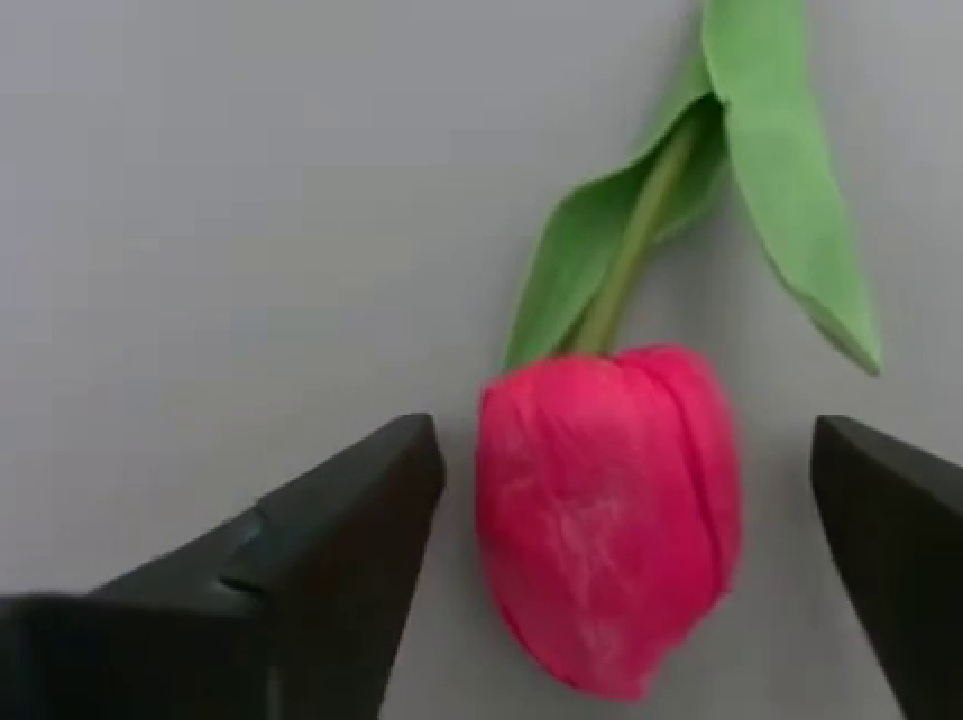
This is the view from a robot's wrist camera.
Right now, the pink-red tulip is 25 millimeters from the gripper tips.
